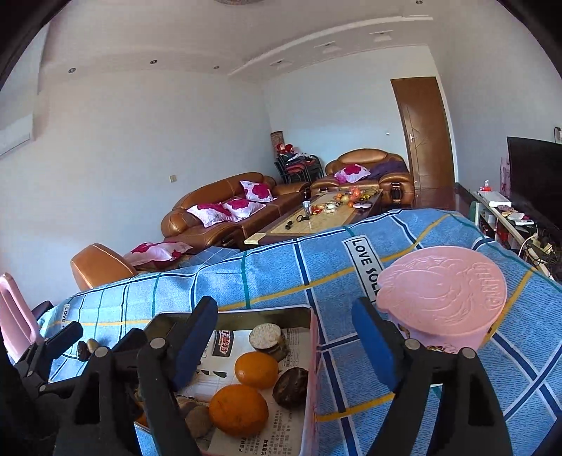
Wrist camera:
Q: For this image, determine the depth of the point at x=132, y=275. (Unit: centimetres) Number only.
A: 93
Q: I want to know how far the point at x=282, y=203 is from the camera. (Unit: centimetres) Number only.
A: 278
Q: What's the spatial distance between the point at x=132, y=275 and the point at x=166, y=327? (Unit: centimetres) Number only.
A: 94
Q: Tell me the distance between the camera and the point at x=366, y=170. (Unit: centimetres) Number only.
A: 300
Q: For the point at x=166, y=327 and the point at x=258, y=226, which is farther from the camera?
A: point at x=258, y=226
Q: Depth to the point at x=243, y=227, please. (Unit: centimetres) Number only.
A: 217
Q: Find the real distance, not the image one, between the point at x=258, y=226 and the point at x=282, y=203. (Unit: centimetres) Number only.
A: 60
Q: What distance is the point at x=222, y=209 from the camera at? (Unit: centimetres) Number only.
A: 234
